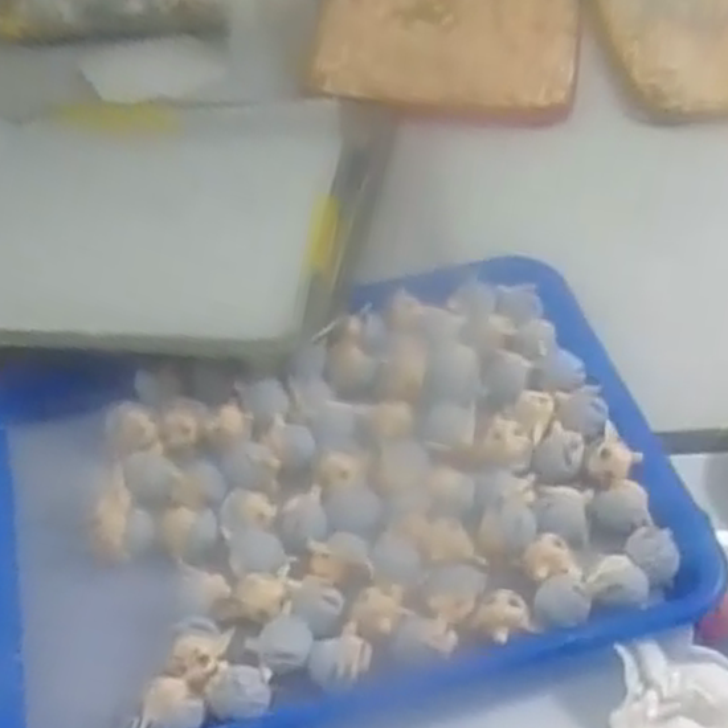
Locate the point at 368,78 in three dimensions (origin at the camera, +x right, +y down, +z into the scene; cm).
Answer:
(0.4, -20.8, 78.5)

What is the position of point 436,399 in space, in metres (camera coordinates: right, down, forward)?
(0.037, 0.018, 0.538)

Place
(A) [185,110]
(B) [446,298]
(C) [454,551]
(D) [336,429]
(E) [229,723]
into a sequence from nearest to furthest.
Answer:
(E) [229,723]
(C) [454,551]
(D) [336,429]
(B) [446,298]
(A) [185,110]

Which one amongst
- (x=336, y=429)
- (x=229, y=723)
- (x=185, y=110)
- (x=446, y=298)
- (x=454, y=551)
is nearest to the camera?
(x=229, y=723)

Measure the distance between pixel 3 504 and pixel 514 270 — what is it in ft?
0.986

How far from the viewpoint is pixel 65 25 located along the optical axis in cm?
87.4

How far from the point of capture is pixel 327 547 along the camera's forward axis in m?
0.484

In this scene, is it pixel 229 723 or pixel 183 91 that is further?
pixel 183 91

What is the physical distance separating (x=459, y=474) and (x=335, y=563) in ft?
0.251

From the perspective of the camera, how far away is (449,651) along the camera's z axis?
17.46 inches

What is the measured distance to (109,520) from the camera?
506 mm

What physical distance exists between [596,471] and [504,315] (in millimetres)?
113

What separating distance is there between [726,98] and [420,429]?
392mm

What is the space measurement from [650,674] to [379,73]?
1.660ft

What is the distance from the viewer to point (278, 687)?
44.0 cm

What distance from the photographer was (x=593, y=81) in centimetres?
76.0

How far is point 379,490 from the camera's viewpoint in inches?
19.92

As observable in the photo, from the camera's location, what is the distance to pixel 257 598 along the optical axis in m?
0.464

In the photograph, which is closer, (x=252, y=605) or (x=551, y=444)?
(x=252, y=605)

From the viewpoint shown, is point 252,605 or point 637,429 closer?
point 252,605

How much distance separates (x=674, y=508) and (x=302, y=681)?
193 mm

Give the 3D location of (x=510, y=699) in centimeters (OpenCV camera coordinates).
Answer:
(6.2, 14.2, 43.6)

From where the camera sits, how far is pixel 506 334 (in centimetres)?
56.4
